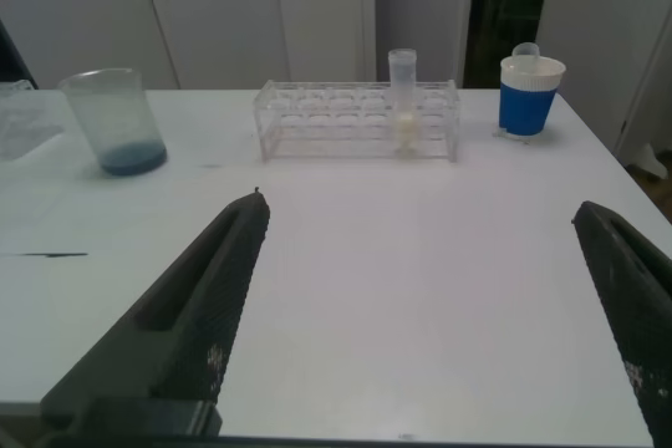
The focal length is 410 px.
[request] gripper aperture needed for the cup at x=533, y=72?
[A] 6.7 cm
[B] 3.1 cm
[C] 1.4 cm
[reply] A
